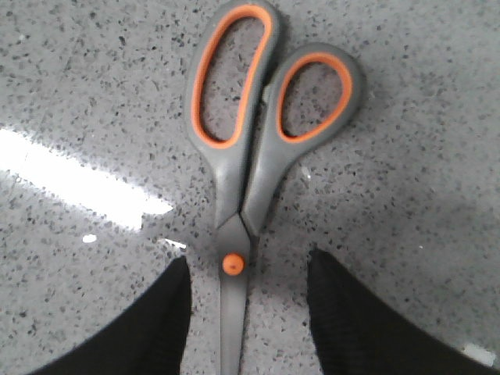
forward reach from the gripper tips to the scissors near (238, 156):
0.068 meters
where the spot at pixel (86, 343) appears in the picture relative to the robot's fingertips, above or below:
below
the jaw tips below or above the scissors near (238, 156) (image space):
below
